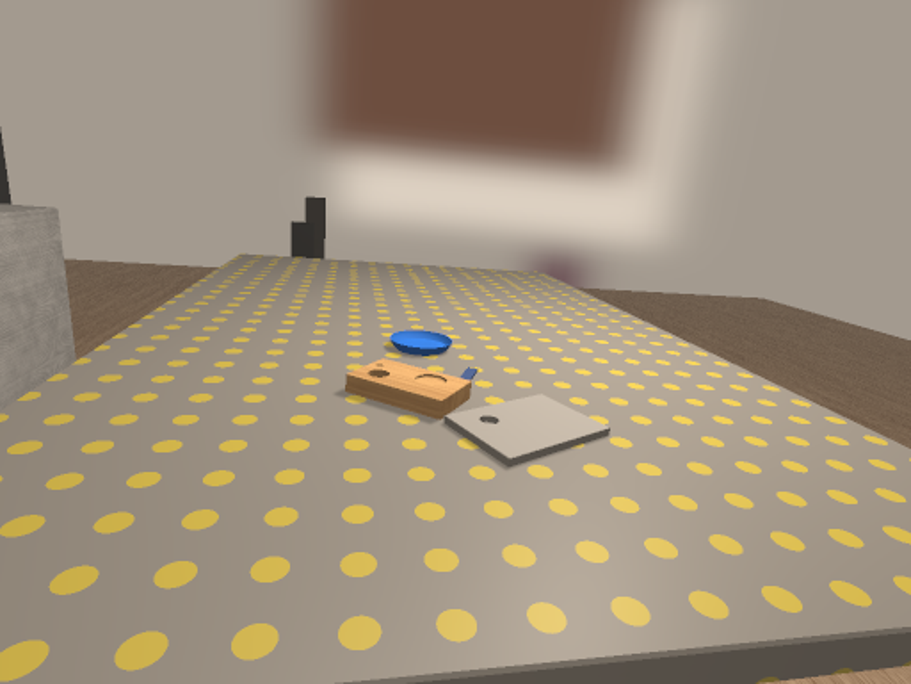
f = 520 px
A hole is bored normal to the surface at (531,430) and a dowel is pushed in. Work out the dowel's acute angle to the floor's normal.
0 degrees
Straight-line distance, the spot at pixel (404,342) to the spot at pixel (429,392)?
23 cm
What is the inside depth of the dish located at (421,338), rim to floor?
1 cm
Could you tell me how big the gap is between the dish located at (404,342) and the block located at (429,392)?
8 cm
